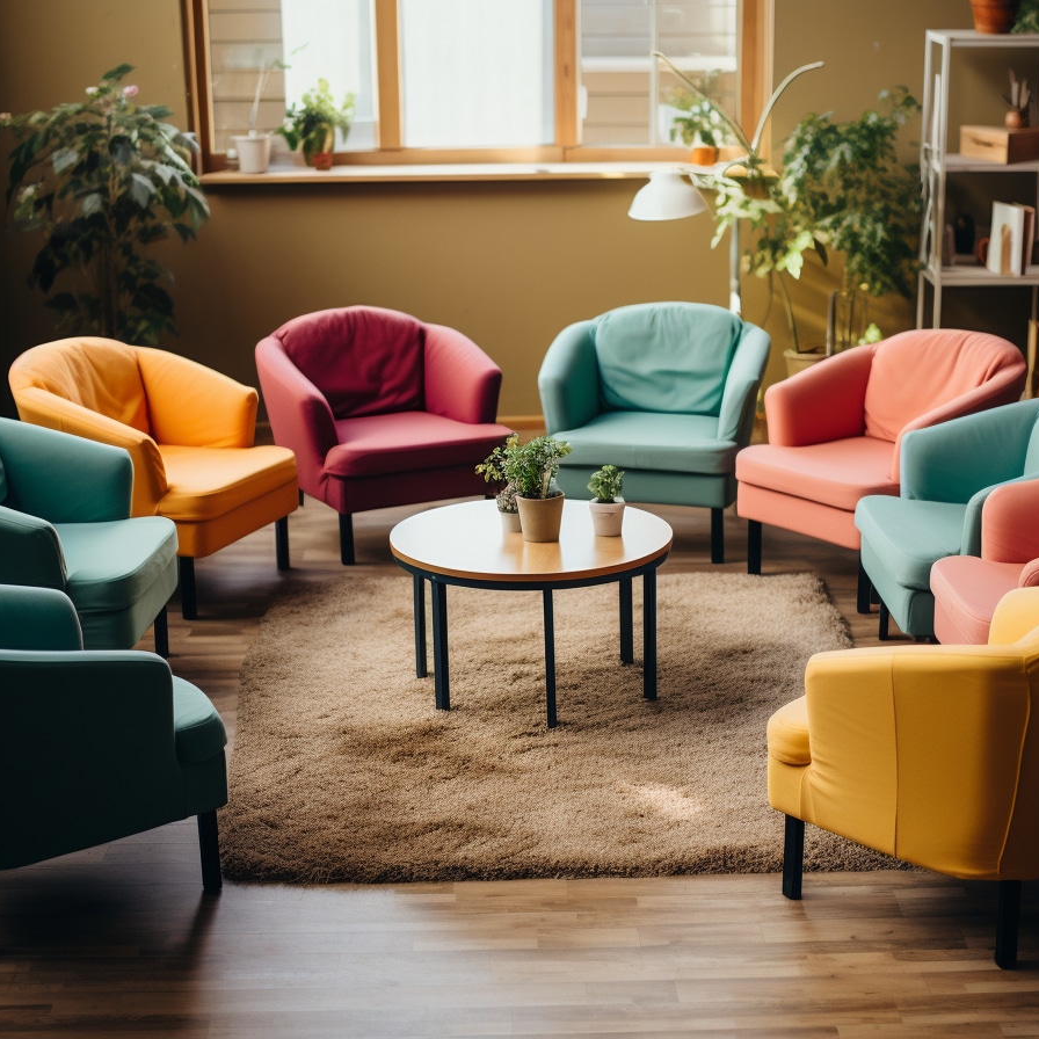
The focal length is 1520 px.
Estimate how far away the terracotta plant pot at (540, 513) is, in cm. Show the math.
Endpoints: (553, 491), (553, 542)
Physical size: about 15.1 cm
Size in the image = 542 - 491 = 51 px
Depth = focal length * physical size / size in the image = 1520 * 15.1 / 51 = 450.0 cm
